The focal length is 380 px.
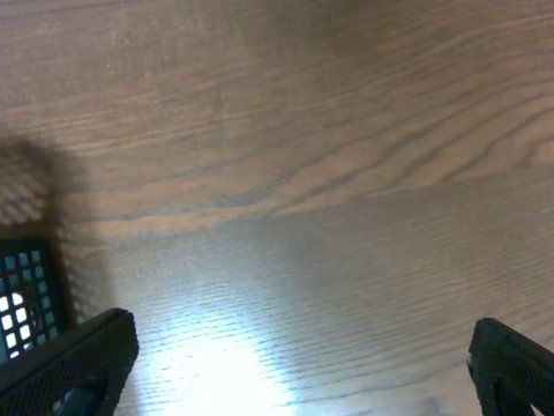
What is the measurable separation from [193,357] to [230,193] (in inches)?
5.62

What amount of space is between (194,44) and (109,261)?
0.634ft

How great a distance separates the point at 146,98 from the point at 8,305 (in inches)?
7.02

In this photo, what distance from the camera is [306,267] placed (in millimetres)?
315

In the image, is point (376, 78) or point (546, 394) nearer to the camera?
point (546, 394)

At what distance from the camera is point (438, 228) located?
30.9 centimetres

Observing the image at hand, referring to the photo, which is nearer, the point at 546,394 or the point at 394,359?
the point at 546,394

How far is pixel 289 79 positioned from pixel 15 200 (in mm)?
248

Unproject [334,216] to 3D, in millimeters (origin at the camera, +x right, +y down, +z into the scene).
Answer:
(48, 7, 312)

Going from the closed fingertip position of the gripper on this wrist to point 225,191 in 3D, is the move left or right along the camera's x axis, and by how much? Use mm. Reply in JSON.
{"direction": "left", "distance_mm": 48}

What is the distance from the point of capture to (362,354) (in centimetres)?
31.6

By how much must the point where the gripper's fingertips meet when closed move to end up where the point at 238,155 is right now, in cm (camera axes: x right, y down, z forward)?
(-3.7, -7.8, 21.8)

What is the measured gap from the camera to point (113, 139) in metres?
0.316

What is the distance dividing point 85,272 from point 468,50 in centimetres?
37.0

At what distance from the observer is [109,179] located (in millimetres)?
318

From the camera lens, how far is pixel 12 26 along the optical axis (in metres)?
0.315

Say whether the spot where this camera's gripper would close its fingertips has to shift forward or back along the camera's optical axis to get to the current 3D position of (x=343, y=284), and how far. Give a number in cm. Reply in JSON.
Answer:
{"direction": "forward", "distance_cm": 22.0}

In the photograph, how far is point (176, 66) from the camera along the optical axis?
312mm

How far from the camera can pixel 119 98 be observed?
0.315 m

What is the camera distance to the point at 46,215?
321 millimetres

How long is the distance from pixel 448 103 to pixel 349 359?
0.764ft

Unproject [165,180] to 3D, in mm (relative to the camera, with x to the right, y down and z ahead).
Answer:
(-92, -23, 316)

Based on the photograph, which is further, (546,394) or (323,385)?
(323,385)

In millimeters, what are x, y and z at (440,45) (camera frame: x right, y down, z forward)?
(137, -136, 303)

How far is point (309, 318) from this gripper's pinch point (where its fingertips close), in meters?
0.231
